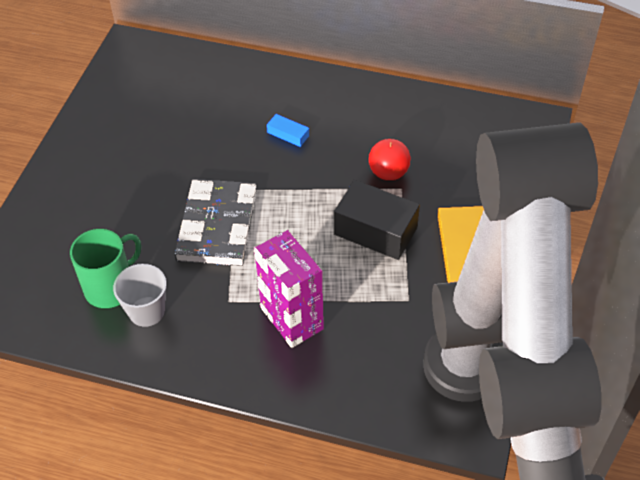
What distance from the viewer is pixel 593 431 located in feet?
4.772

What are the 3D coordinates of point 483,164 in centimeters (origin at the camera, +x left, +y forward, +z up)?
(-18.3, 110.3, 8.4)

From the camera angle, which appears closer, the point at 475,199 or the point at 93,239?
the point at 93,239

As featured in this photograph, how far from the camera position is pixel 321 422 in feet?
5.127

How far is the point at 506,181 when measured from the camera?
104.4cm

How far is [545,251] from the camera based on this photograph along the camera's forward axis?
105.7 cm

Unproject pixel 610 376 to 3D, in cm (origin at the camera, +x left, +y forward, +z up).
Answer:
(-41.2, 140.2, -19.4)

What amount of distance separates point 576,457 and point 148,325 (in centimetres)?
82.6

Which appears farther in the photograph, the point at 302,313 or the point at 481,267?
the point at 302,313

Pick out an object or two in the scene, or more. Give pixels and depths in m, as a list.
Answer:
- box (376, 219): 1.719 m
- block (288, 130): 1.918 m

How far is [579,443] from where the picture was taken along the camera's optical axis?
1.088m

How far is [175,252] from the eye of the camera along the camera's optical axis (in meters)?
1.742

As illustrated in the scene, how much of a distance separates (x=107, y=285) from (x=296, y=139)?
1.597ft

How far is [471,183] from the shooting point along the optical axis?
185.8 cm

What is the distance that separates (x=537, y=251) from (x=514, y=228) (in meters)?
0.036

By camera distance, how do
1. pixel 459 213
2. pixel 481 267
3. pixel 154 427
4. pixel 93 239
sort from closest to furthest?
pixel 481 267, pixel 93 239, pixel 459 213, pixel 154 427

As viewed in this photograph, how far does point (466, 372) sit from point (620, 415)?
34.4 centimetres

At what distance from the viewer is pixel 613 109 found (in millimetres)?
3081
